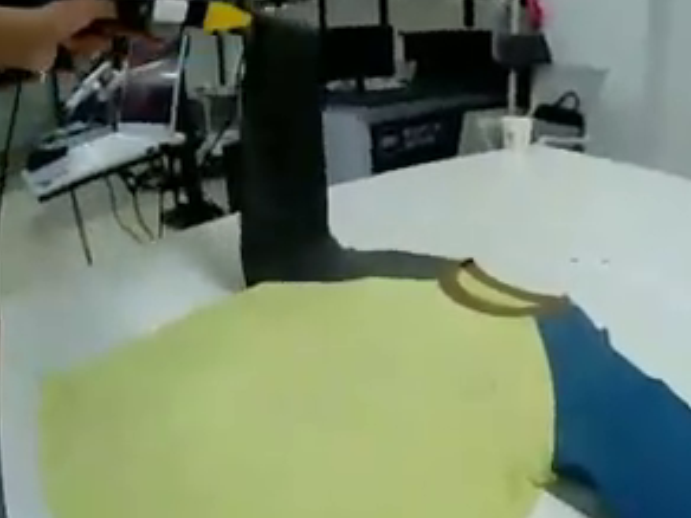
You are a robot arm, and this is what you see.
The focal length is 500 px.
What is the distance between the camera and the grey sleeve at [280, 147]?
50.5 cm
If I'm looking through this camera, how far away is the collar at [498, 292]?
46.2 cm
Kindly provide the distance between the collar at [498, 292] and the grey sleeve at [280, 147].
26.2 cm
